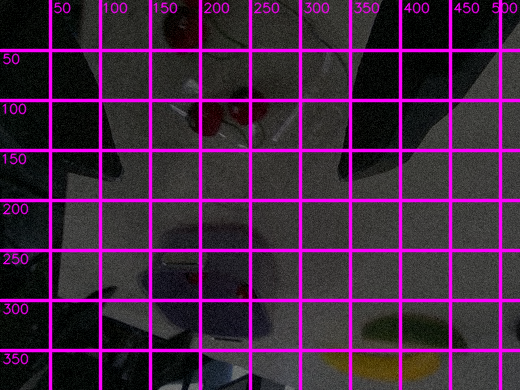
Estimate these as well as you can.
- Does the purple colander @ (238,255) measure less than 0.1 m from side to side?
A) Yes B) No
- B
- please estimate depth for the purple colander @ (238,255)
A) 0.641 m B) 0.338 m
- B
